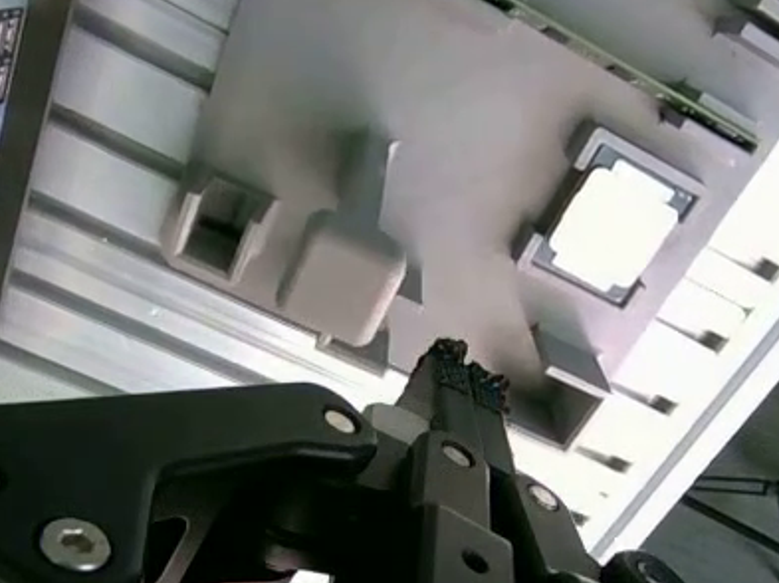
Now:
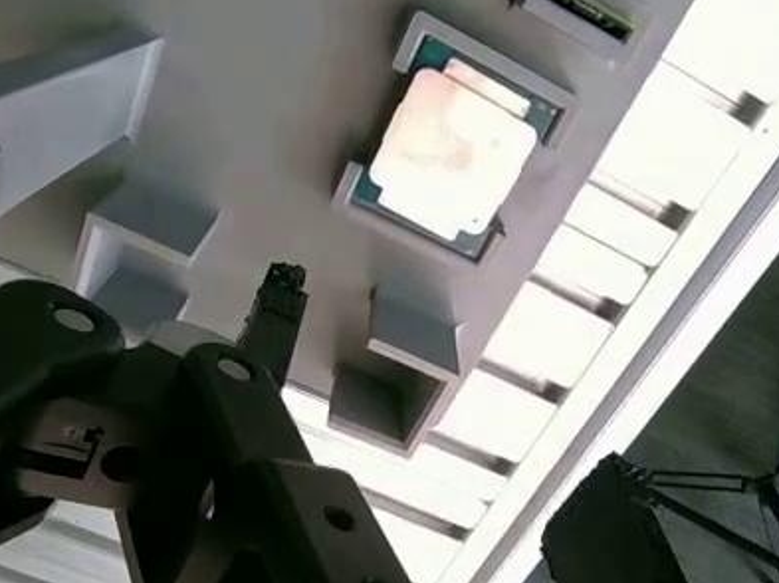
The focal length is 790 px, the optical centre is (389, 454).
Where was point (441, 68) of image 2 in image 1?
[610, 167]
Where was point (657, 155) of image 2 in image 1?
[759, 227]
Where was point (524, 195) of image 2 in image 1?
[662, 258]
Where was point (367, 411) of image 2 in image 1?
[532, 421]
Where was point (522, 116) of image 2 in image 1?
[667, 201]
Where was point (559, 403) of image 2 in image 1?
[668, 414]
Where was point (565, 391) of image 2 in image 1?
[673, 405]
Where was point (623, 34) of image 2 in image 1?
[750, 148]
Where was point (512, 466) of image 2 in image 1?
[627, 466]
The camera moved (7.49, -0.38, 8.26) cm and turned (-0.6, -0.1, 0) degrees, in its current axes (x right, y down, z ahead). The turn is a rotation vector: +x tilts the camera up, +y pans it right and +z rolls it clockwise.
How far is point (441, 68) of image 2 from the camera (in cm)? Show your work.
In image 1: (610, 167)
Lens distortion: small
Without the rotation = (610, 167) rotated by (0.6, 0.1, 0) degrees = (612, 157)
Shift in x = 612 - 441 = 171 px
Pixels from centre = 612 - 389 = 223 px
Depth = (focal length · move right - pixels from centre · move ahead) / shift = (790 · 7.49 - 223 · 8.26) / 171 = (5917.1 - 1841.98) / 171 = 4075.12 / 171 = 23.8 cm
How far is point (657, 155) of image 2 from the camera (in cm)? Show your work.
In image 1: (759, 227)
Lens distortion: small
Without the rotation = (759, 227) rotated by (0.6, 0.1, 0) degrees = (762, 218)
Shift in x = 762 - 657 = 105 px
Pixels from centre = 762 - 389 = 373 px
Depth = (focal length · move right - pixels from centre · move ahead) / shift = (790 · 7.49 - 373 · 8.26) / 105 = (5917.1 - 3080.98) / 105 = 2836.12 / 105 = 27.0 cm
